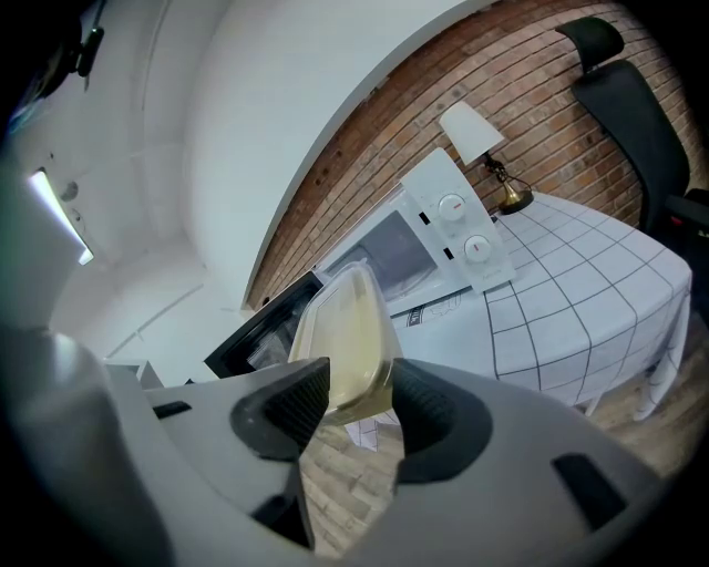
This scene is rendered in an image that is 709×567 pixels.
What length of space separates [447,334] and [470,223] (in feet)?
0.643

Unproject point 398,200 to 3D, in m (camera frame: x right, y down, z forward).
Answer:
(0.074, -0.144, 0.283)

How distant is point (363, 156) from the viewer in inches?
25.53

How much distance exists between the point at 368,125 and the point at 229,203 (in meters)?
1.142

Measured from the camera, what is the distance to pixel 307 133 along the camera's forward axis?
0.558 meters

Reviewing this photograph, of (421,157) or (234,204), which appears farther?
(234,204)

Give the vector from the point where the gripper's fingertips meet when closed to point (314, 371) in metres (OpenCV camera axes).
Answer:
(-0.019, 0.002, -0.015)

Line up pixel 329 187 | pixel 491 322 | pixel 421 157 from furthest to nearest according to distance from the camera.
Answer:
pixel 329 187 > pixel 421 157 > pixel 491 322

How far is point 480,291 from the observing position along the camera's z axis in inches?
10.50

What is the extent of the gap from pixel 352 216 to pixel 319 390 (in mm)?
840

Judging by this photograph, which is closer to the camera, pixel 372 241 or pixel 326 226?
pixel 372 241

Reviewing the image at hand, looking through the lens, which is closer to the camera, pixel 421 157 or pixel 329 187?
pixel 421 157

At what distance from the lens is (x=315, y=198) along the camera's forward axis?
0.876 meters

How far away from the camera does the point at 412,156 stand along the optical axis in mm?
567

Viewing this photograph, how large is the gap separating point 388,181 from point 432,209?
1.764 ft

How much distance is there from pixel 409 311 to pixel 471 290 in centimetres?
16.7

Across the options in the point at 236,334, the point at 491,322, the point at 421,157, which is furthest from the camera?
the point at 421,157

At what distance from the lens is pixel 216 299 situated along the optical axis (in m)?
2.181

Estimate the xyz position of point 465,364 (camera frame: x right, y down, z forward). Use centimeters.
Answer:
(15.8, 12.3, 20.4)

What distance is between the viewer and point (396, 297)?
431 mm

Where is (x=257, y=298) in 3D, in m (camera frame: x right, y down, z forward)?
(-1.320, 0.240, 2.018)

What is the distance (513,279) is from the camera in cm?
23.9

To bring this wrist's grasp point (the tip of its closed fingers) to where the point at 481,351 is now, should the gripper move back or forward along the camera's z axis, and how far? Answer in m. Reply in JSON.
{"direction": "forward", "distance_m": 0.094}

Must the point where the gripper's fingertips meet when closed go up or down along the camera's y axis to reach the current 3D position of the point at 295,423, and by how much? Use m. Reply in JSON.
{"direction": "down", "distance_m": 0.023}

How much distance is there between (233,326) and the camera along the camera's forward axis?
2149 mm

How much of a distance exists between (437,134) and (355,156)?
0.363m

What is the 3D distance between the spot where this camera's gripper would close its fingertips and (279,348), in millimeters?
347
